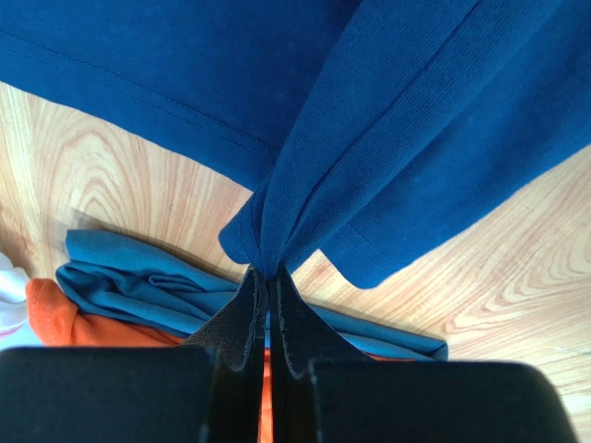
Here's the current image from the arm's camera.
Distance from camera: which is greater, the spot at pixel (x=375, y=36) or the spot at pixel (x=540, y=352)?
The spot at pixel (x=540, y=352), by depth.
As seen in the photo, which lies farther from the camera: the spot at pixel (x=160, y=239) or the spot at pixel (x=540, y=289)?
The spot at pixel (x=160, y=239) is the farther one.
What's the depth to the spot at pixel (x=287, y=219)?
Roughly 13.1 cm from the viewpoint.
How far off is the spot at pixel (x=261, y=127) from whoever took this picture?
15.5 cm.
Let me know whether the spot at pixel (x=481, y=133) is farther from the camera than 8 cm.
yes
